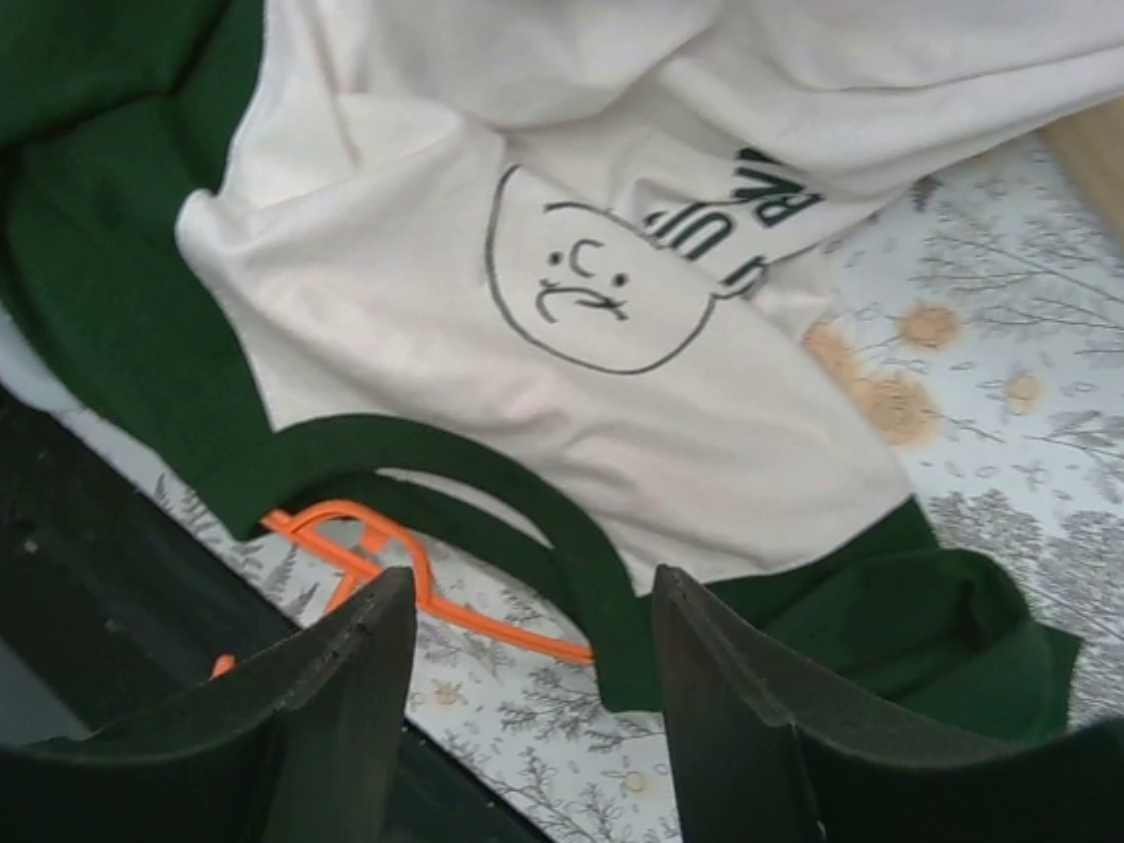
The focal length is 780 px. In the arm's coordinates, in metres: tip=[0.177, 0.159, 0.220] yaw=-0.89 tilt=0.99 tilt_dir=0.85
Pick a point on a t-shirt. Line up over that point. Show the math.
T-shirt: at (384, 258)
Where the gripper would land: (656, 570)
Offset right in the image ≈ -0.087 m
Offset up in the image ≈ 0.117 m
Image right, in the arm's axes = (cos(yaw), sin(yaw)) = (cos(-0.89), sin(-0.89)) = (0.629, -0.777)
Image up, in the arm's axes = (-sin(yaw), cos(yaw)) = (0.777, 0.629)
Move = offset right × image right + offset up × image up = -0.087 × (0.629, -0.777) + 0.117 × (0.777, 0.629) = (0.036, 0.141) m
Goal = tip + move = (0.177, 0.159) + (0.036, 0.141) = (0.213, 0.300) m
Length of the move = √(0.036² + 0.141²) = 0.146 m
Lined up before the move (within 0.02 m)? 0.146 ≥ 0.02, so no
